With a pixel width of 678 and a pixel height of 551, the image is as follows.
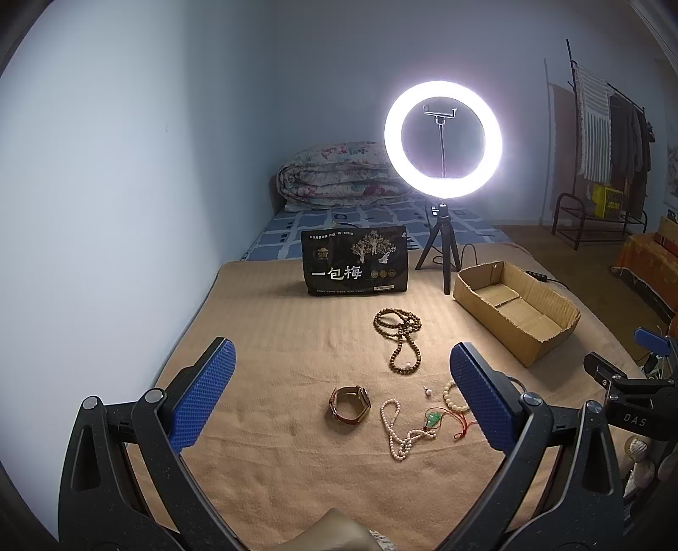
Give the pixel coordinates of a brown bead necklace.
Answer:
(401,335)

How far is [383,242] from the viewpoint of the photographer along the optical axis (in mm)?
572

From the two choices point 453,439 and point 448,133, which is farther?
point 448,133

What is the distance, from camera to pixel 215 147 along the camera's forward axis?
68.1cm

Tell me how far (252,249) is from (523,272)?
888 millimetres

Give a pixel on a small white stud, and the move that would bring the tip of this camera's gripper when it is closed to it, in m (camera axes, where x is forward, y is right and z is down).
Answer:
(427, 391), offset (0.216, 0.133, 0.152)

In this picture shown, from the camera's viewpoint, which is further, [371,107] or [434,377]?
[371,107]

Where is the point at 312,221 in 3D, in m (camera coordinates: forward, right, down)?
(1.168, -0.125, -0.206)

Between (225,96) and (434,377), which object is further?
(225,96)

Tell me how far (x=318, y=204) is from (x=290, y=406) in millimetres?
1109

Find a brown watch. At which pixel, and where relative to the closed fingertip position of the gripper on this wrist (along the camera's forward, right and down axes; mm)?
[350,404], offset (216, 16, 165)

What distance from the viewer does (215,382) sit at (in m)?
0.089

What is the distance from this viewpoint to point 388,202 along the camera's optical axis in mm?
1338

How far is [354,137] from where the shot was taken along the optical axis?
1596 millimetres

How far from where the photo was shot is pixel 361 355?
0.432 meters

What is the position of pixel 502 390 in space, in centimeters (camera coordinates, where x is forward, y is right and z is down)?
(6.9, 5.5, 4.2)

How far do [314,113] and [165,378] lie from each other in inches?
66.47

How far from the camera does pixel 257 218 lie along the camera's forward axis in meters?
1.074

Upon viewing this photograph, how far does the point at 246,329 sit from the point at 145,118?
19.88 inches

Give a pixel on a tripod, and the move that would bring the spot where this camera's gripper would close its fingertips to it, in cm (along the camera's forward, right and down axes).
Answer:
(445,240), offset (44.4, 24.9, -9.8)

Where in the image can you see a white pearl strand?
(392, 438)

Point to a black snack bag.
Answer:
(355, 261)

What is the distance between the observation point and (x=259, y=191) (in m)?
1.092
